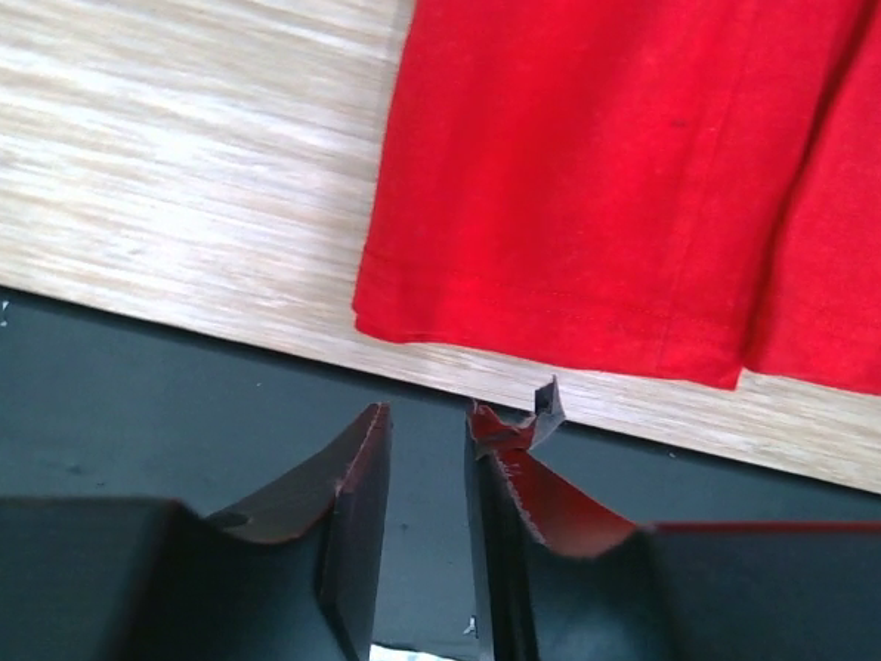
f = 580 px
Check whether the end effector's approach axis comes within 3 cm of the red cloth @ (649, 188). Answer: no
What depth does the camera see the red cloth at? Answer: roughly 17.5 cm
